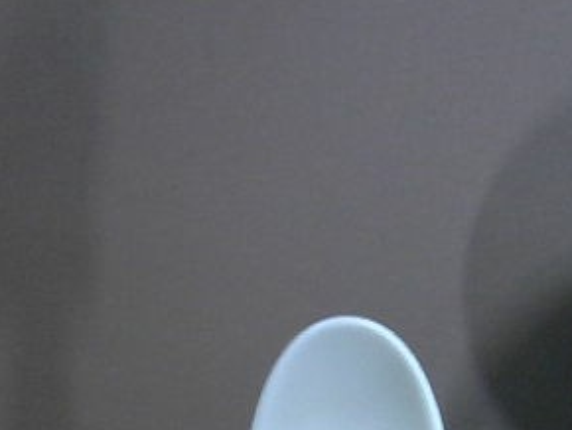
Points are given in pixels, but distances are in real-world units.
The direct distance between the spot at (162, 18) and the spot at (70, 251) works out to 7.9 centimetres.
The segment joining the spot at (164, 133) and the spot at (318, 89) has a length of 5.1 centimetres.
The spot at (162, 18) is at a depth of 29.7 centimetres.
